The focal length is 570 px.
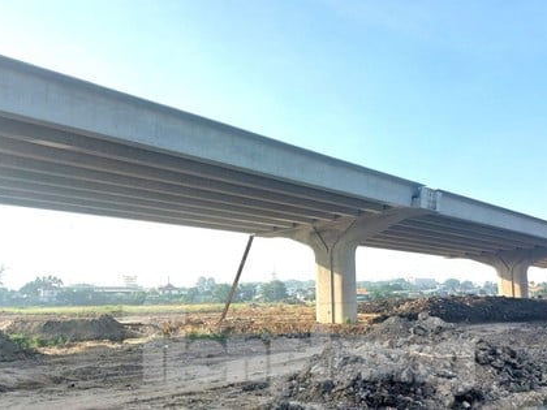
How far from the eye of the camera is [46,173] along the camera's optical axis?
21.0m

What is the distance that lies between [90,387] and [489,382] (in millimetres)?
8505

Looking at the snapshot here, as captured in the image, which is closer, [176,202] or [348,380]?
[348,380]

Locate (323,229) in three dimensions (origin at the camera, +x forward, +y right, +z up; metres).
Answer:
(33.74, 3.00, -1.48)

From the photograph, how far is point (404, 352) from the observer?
39.8 feet

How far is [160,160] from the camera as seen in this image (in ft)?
64.9

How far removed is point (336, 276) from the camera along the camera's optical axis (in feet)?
107

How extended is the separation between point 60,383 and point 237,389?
4657mm

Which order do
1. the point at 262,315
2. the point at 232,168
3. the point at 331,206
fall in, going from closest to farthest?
the point at 232,168 → the point at 331,206 → the point at 262,315

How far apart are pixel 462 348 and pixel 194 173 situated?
41.2 ft

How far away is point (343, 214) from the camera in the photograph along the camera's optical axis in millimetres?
31401

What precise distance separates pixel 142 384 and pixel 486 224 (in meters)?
29.3

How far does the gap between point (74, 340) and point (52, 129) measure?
11.9 m

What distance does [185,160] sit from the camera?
2026 cm

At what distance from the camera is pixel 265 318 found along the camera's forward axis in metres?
38.8

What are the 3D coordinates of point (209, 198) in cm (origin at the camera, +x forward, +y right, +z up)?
(2616, -294, 30)

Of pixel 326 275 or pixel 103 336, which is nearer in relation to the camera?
pixel 103 336

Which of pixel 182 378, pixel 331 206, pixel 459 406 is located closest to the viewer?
pixel 459 406

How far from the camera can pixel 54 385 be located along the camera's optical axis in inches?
525

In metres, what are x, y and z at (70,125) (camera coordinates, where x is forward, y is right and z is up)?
(16.15, -5.66, 2.22)

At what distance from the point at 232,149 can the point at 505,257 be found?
45011mm

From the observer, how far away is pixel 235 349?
21.0 meters

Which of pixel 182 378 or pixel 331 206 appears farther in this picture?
pixel 331 206
